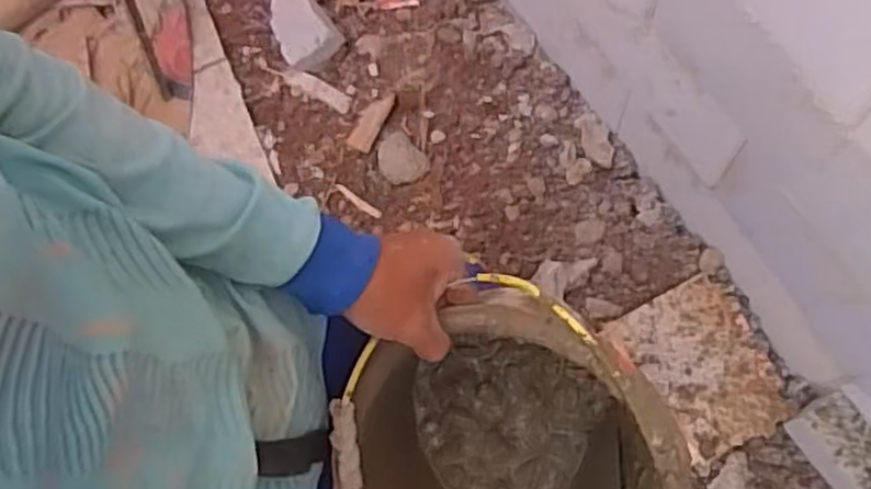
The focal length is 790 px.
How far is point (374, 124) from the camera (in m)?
1.511
